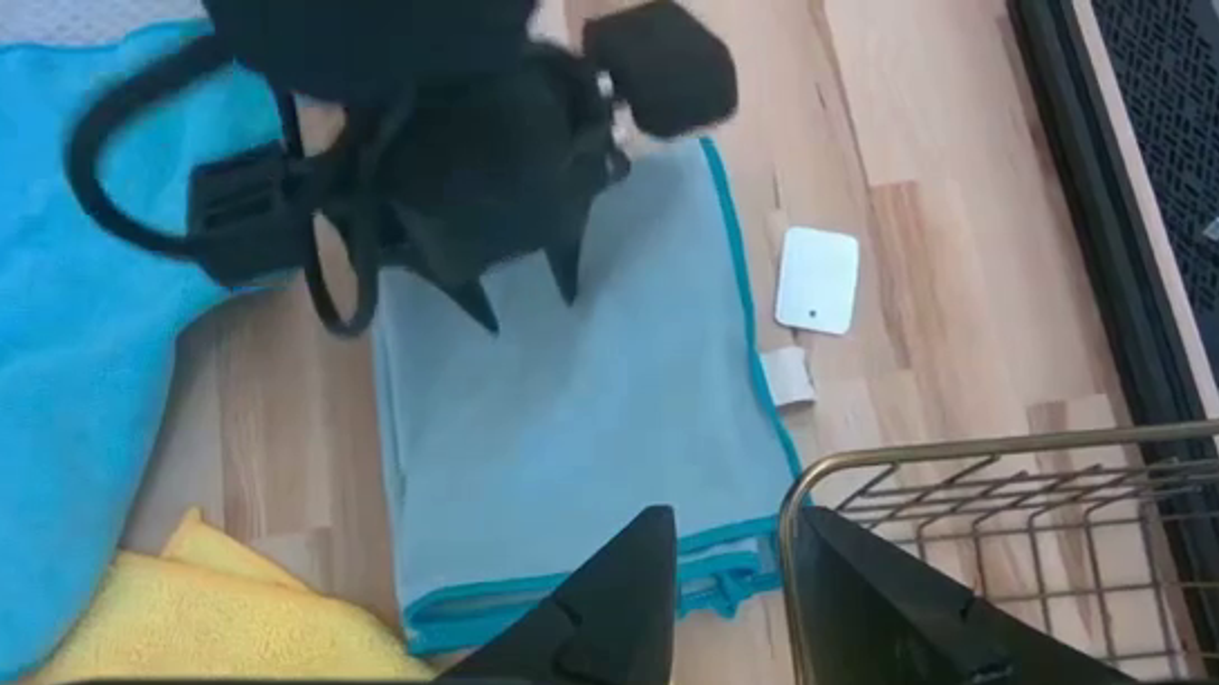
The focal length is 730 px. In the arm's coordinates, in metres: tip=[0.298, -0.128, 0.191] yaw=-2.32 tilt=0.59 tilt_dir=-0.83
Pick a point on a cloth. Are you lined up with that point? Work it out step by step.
Cloth: at (590, 415)
Where the gripper would land: (664, 559)
Error right in the image ≈ -0.033 m
Error up in the image ≈ 0.062 m
Image right, in the arm's axes = (cos(yaw), sin(yaw)) = (cos(-2.32), sin(-2.32)) = (-0.681, -0.732)
Image up, in the arm's axes = (-sin(yaw), cos(yaw)) = (0.732, -0.681)
Move = error right · image right + error up · image up = -0.033 · (-0.681, -0.732) + 0.062 · (0.732, -0.681) = (0.068, -0.018) m
Target = tip + move = (0.298, -0.128) + (0.068, -0.018) = (0.366, -0.146) m
Length of the move = √(0.068² + (-0.018)²) = 0.070 m
Lined up (within 0.02 m)? 0.070 ≥ 0.02, so no
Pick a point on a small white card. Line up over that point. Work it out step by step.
Small white card: at (821, 254)
Where the gripper would land: (664, 559)
Error right in the image ≈ 0.072 m
Error up in the image ≈ 0.141 m
Image right, in the arm's axes = (cos(yaw), sin(yaw)) = (cos(-2.32), sin(-2.32)) = (-0.681, -0.732)
Image up, in the arm's axes = (-sin(yaw), cos(yaw)) = (0.732, -0.681)
Move = error right · image right + error up · image up = 0.072 · (-0.681, -0.732) + 0.141 · (0.732, -0.681) = (0.054, -0.149) m
Target = tip + move = (0.298, -0.128) + (0.054, -0.149) = (0.352, -0.277) m
Length of the move = √(0.054² + (-0.149)²) = 0.158 m
Lined up to begin with (within 0.02 m)? 0.158 ≥ 0.02, so no
